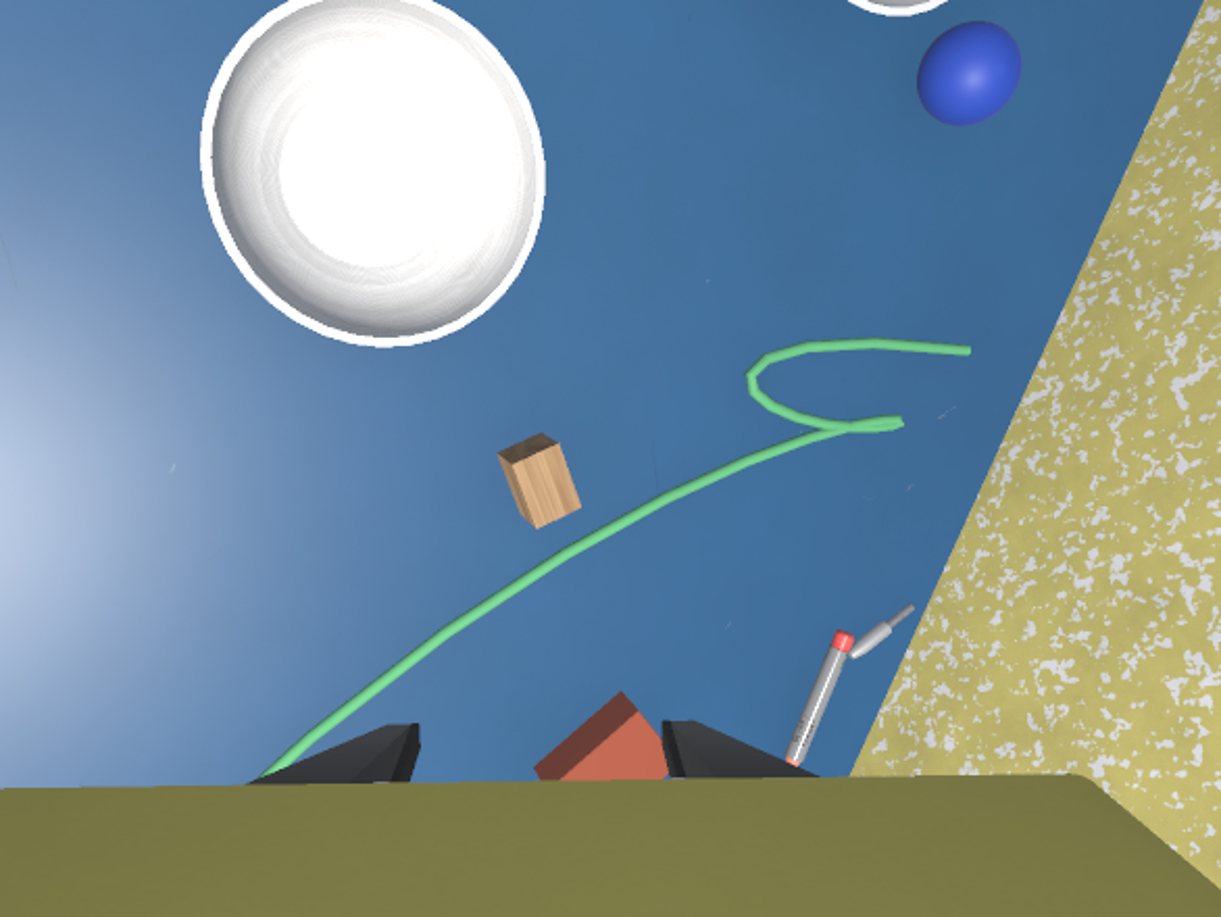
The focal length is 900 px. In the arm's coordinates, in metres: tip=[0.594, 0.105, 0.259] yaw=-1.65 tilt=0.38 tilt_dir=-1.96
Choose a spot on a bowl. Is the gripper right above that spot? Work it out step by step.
Bowl: pixel (371, 165)
Where the gripper would land: (359, 459)
Offset right in the image ≈ 0.012 m
Offset up in the image ≈ 0.106 m
Image right, in the arm's axes = (cos(yaw), sin(yaw)) = (cos(-1.65), sin(-1.65)) = (-0.079, -0.997)
Image up, in the arm's axes = (-sin(yaw), cos(yaw)) = (0.997, -0.079)
Move = offset right * image right + offset up * image up = 0.012 * (-0.079, -0.997) + 0.106 * (0.997, -0.079) = (0.105, -0.020) m
New position = tip + move = (0.594, 0.105) + (0.105, -0.020) = (0.699, 0.085) m
Distance to move = sqrt(0.105^2 + (-0.020)^2) = 0.107 m
Lined up (within 0.02 m)? 0.107 >= 0.02, so no
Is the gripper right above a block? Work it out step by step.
Block: pixel (540, 480)
Where the gripper would land: (359, 459)
Offset right in the image ≈ 0.066 m
Offset up in the image ≈ -0.010 m
Image right, in the arm's axes = (cos(yaw), sin(yaw)) = (cos(-1.65), sin(-1.65)) = (-0.079, -0.997)
Image up, in the arm's axes = (-sin(yaw), cos(yaw)) = (0.997, -0.079)
Move = offset right * image right + offset up * image up = 0.066 * (-0.079, -0.997) + (-0.010) * (0.997, -0.079) = (-0.015, -0.065) m
New position = tip + move = (0.594, 0.105) + (-0.015, -0.065) = (0.579, 0.040) m
Distance to move = sqrt((-0.015)^2 + (-0.065)^2) = 0.067 m
Lined up (within 0.02 m)? 0.067 >= 0.02, so no
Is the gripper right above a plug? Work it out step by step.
Plug: pixel (878, 634)
Where the gripper would land: (359, 459)
Offset right in the image ≈ 0.250 m
Offset up in the image ≈ -0.115 m
Image right, in the arm's axes = (cos(yaw), sin(yaw)) = (cos(-1.65), sin(-1.65)) = (-0.079, -0.997)
Image up, in the arm's axes = (-sin(yaw), cos(yaw)) = (0.997, -0.079)
Move = offset right * image right + offset up * image up = 0.250 * (-0.079, -0.997) + (-0.115) * (0.997, -0.079) = (-0.134, -0.240) m
New position = tip + move = (0.594, 0.105) + (-0.134, -0.240) = (0.460, -0.135) m
Distance to move = sqrt((-0.134)^2 + (-0.240)^2) = 0.275 m
Lined up (within 0.02 m)? 0.275 >= 0.02, so no
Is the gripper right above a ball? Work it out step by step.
Ball: pixel (969, 73)
Where the gripper would land: (359, 459)
Offset right in the image ≈ 0.244 m
Offset up in the image ≈ 0.142 m
Image right, in the arm's axes = (cos(yaw), sin(yaw)) = (cos(-1.65), sin(-1.65)) = (-0.079, -0.997)
Image up, in the arm's axes = (-sin(yaw), cos(yaw)) = (0.997, -0.079)
Move = offset right * image right + offset up * image up = 0.244 * (-0.079, -0.997) + 0.142 * (0.997, -0.079) = (0.122, -0.254) m
New position = tip + move = (0.594, 0.105) + (0.122, -0.254) = (0.716, -0.149) m
Distance to move = sqrt(0.122^2 + (-0.254)^2) = 0.282 m
Lined up (within 0.02 m)? 0.282 >= 0.02, so no
